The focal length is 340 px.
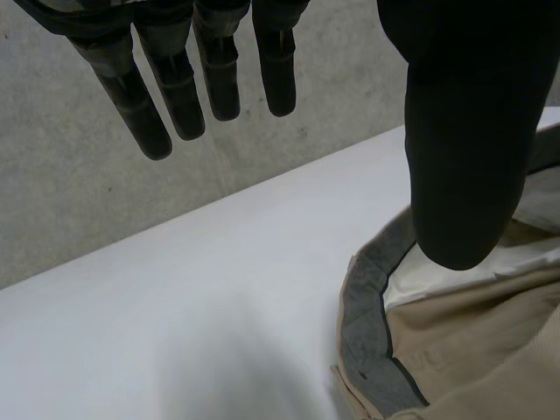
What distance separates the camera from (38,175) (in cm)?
58.8

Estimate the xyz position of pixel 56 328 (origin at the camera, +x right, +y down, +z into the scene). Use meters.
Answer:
(-0.295, 0.152, 0.448)

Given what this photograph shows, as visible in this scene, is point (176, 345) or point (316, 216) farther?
point (316, 216)

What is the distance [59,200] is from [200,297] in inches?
14.52

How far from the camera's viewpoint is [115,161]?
63.4 cm

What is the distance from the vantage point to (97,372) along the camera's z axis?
36.0 centimetres

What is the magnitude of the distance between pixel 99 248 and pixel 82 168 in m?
0.156

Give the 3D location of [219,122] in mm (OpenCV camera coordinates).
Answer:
(-125, -183, 697)

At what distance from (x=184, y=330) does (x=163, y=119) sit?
42.3cm

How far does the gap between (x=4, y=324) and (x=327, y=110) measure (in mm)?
713

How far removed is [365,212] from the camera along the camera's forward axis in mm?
494

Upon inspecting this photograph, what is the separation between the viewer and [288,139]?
0.772 metres

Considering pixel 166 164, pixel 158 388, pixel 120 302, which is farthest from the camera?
pixel 166 164

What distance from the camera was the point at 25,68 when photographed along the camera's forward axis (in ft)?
1.788

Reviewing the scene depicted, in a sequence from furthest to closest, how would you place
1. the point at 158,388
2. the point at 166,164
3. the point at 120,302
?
the point at 166,164 → the point at 120,302 → the point at 158,388

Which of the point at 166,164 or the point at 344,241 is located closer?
the point at 344,241

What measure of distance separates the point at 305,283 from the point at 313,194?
0.247 metres

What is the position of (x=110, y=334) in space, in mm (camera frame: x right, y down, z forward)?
(-204, 146, 410)

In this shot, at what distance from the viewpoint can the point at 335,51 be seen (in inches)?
30.24

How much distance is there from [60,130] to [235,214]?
1.090ft

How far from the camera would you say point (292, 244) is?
0.473 meters

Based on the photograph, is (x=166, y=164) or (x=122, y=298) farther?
(x=166, y=164)

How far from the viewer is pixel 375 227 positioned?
0.450 metres
